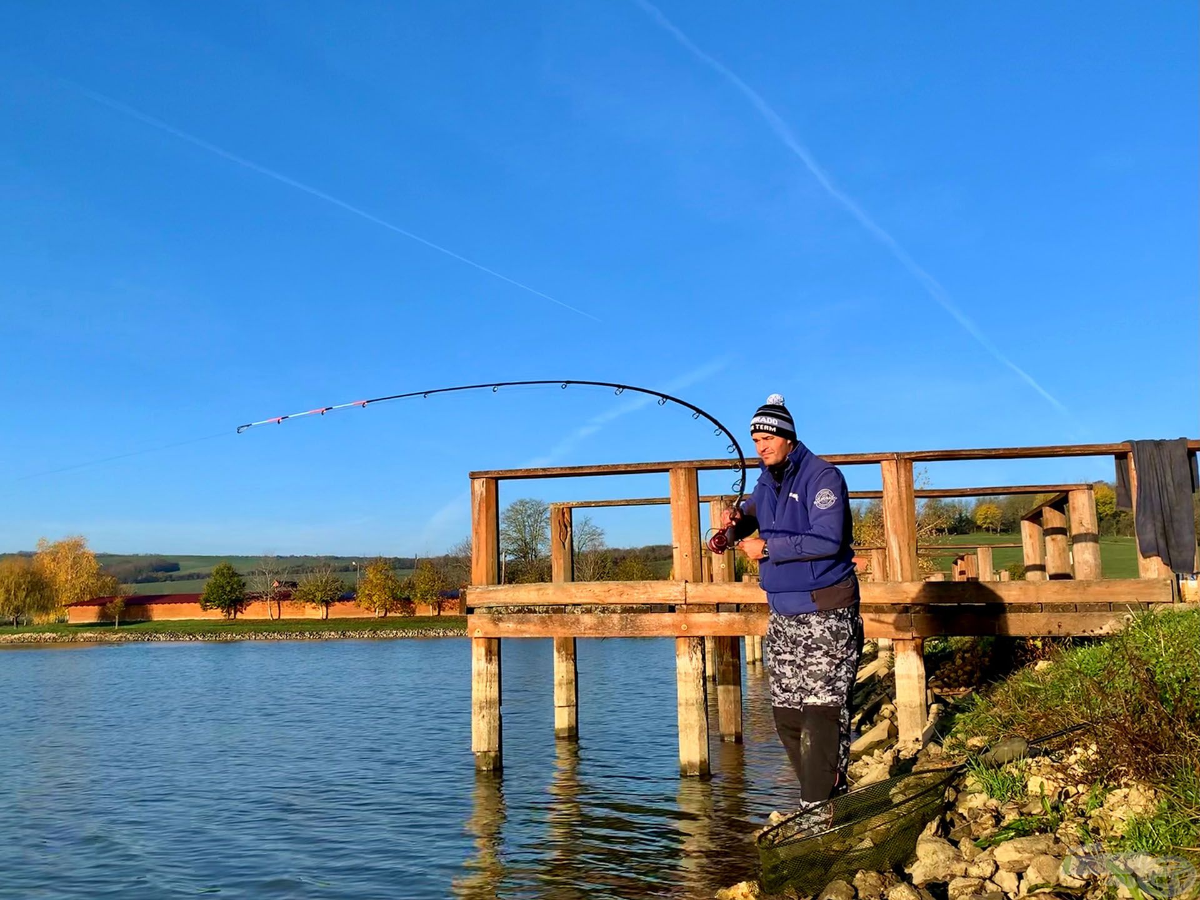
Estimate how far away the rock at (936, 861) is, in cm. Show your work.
Endpoints: (907, 868), (965, 868)
Real size ~ 34.8 cm
Apparent size = 965 - 907 = 58 px
Focal length ~ 1030 px
Distance from the camera = focal length * real size / apparent size = 1030 * 34.8 / 58 = 618.0 cm
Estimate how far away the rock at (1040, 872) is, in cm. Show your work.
Endpoints: (1022, 874), (1060, 874)
Real size ~ 20.2 cm
Apparent size = 1060 - 1022 = 38 px
Distance from the camera = focal length * real size / apparent size = 1030 * 20.2 / 38 = 547.5 cm
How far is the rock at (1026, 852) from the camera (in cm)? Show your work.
Endpoints: (996, 862), (1056, 841)
Real size ~ 36.2 cm
Apparent size = sqrt((1056 - 996)**2 + (862 - 841)**2) = 64 px
Distance from the camera = focal length * real size / apparent size = 1030 * 36.2 / 64 = 582.6 cm
